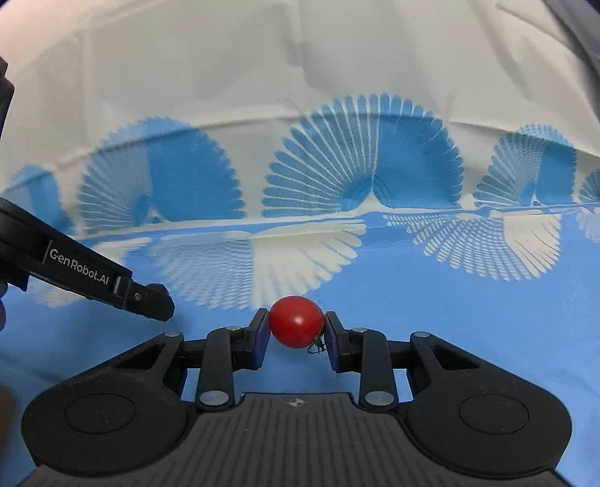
**Can the hand, opened 5 centimetres, get around the red tomato?
1. Yes 2. No**
1

